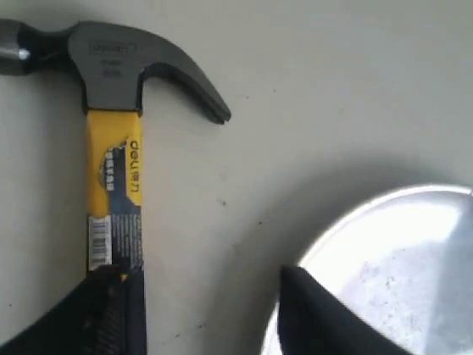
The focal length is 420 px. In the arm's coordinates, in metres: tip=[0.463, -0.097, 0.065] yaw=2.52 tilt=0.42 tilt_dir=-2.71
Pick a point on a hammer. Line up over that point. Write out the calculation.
Hammer: pixel (110, 58)
Spot straight below the gripper: (167, 251)
Offset right in the picture: about -0.026 m
Offset up in the picture: about 0.086 m
Picture right, in the arm's axes = (cos(yaw), sin(yaw)) = (cos(2.52), sin(2.52)) = (-0.813, 0.582)
Picture up, in the arm's axes = (-sin(yaw), cos(yaw)) = (-0.582, -0.813)
Move = offset right * picture right + offset up * picture up = -0.026 * (-0.813, 0.582) + 0.086 * (-0.582, -0.813) = (-0.029, -0.085) m
Target = tip + move = (0.463, -0.097) + (-0.029, -0.085) = (0.434, -0.182) m
Distance to move = sqrt((-0.029)^2 + (-0.085)^2) = 0.090 m
Already lined up (within 0.02 m)? 0.090 >= 0.02, so no
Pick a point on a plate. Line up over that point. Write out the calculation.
Plate: pixel (394, 258)
Spot straight below the gripper: (167, 251)
Offset right in the picture: about 0.120 m
Offset up in the picture: about -0.008 m
Picture right, in the arm's axes = (cos(yaw), sin(yaw)) = (cos(2.52), sin(2.52)) = (-0.813, 0.582)
Picture up, in the arm's axes = (-sin(yaw), cos(yaw)) = (-0.582, -0.813)
Move = offset right * picture right + offset up * picture up = 0.120 * (-0.813, 0.582) + (-0.008) * (-0.582, -0.813) = (-0.093, 0.076) m
Target = tip + move = (0.463, -0.097) + (-0.093, 0.076) = (0.370, -0.021) m
Distance to move = sqrt((-0.093)^2 + 0.076^2) = 0.120 m
Already lined up (within 0.02 m)? 0.120 >= 0.02, so no
